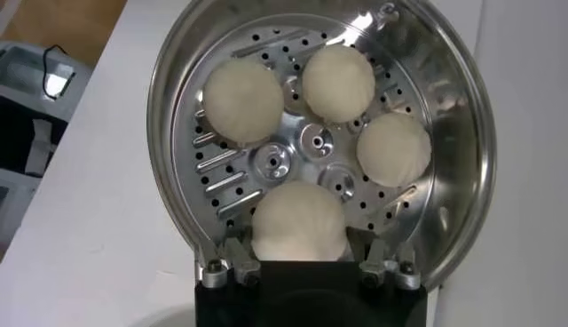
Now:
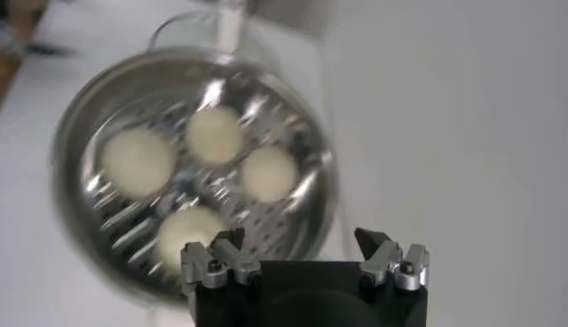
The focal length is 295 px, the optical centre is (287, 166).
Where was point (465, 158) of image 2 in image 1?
out of view
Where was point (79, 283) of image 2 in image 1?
[127, 241]
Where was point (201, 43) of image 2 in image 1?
out of view
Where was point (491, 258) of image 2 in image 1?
out of view
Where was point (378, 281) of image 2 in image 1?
on the gripper
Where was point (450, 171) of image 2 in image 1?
out of view
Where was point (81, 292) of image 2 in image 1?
[128, 250]
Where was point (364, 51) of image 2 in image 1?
[474, 24]
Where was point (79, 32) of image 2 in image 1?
out of view
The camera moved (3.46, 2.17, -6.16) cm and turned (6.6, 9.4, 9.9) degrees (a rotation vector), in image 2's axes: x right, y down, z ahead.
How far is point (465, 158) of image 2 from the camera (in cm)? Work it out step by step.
Same point in image 1: out of view, so can't triangulate
Estimated depth ≈ 41.9 cm
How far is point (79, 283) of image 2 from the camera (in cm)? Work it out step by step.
Same point in image 1: (127, 241)
Lens distortion: small
Without the rotation = (127, 241) rotated by (-6.6, -9.4, -9.9) degrees = (70, 325)
Disparity in y = 325 - 283 = 42 px
Pixels from centre = 325 - 166 = 159 px
Depth = (focal length * move down - pixels from centre * move ahead) / disparity = (295 * 2.17 - 159 * (-6.16)) / 42 = (640.15 - (-979.44)) / 42 = 1619.59 / 42 = 38.6 cm
